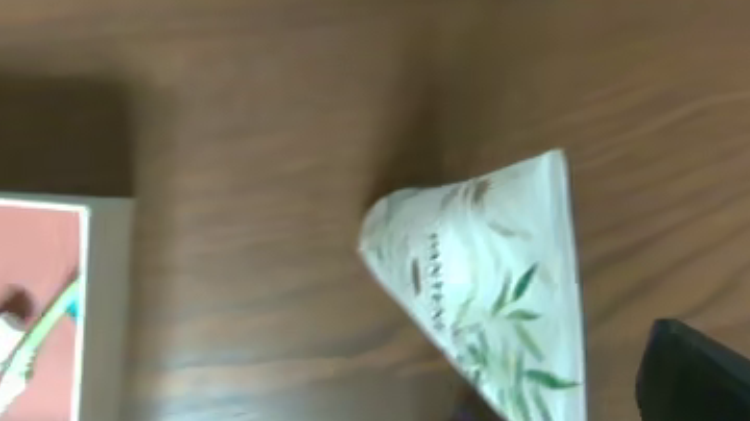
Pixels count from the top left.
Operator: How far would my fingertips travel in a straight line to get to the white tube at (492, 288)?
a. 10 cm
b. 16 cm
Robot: a
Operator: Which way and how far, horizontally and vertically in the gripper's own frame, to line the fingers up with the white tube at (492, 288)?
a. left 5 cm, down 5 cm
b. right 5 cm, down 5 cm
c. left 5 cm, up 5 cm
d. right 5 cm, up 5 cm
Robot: b
